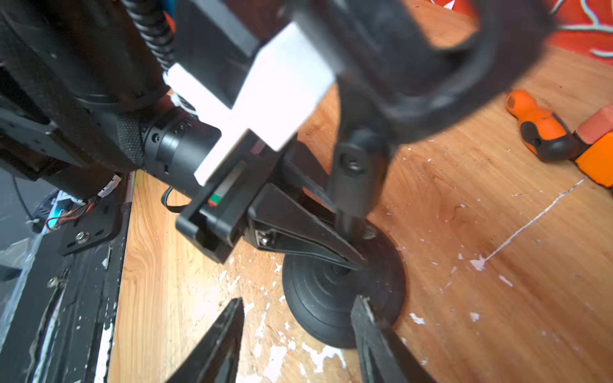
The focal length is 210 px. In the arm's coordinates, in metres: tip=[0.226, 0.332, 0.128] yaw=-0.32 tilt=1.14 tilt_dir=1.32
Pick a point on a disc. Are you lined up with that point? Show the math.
Disc: pixel (322, 288)
Going straight down, the gripper lands at: (318, 338)
Error right in the image ≈ 0.005 m
Error up in the image ≈ 0.035 m
Image right, in the arm's axes = (cos(yaw), sin(yaw)) = (cos(-0.32), sin(-0.32)) = (0.949, -0.315)
Image up, in the arm's axes = (-sin(yaw), cos(yaw)) = (0.315, 0.949)
Move = error right × image right + error up × image up = 0.005 × (0.949, -0.315) + 0.035 × (0.315, 0.949) = (0.016, 0.032) m
Target = tip + move = (0.226, 0.332) + (0.016, 0.032) = (0.242, 0.364) m
Distance to move = √(0.016² + 0.032²) = 0.036 m
Lined up (within 0.02 m)? 0.036 ≥ 0.02, so no
